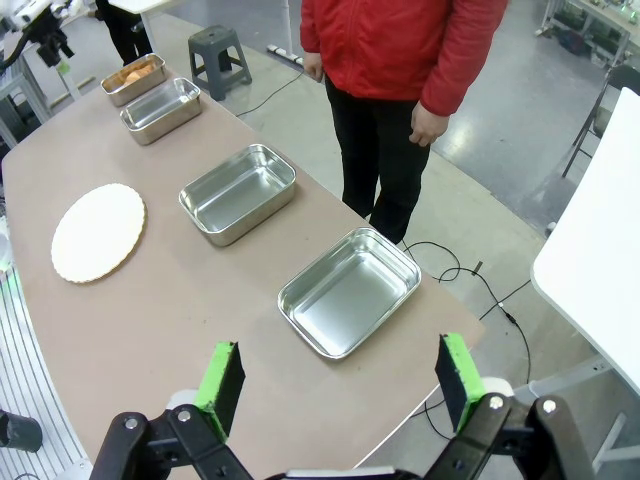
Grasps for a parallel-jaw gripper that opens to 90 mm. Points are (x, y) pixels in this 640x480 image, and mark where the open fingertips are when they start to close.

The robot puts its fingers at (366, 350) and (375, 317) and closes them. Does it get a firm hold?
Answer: No

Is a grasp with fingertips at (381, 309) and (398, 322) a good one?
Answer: Yes

